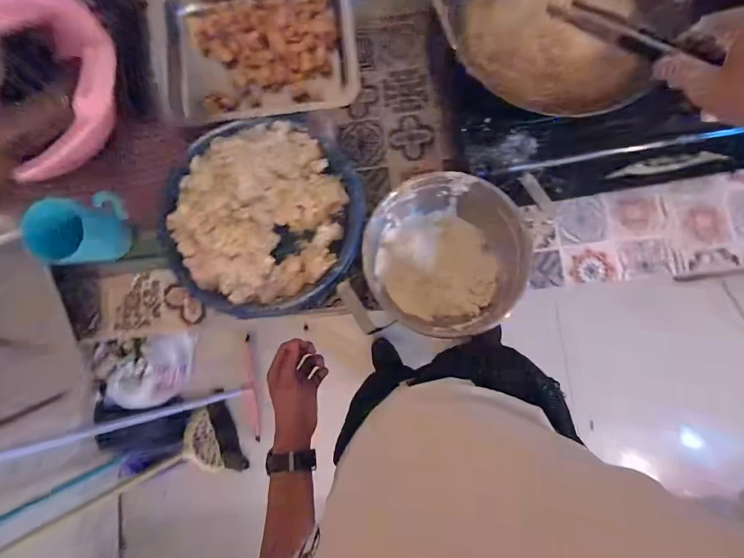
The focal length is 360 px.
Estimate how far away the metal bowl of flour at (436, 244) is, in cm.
61.0
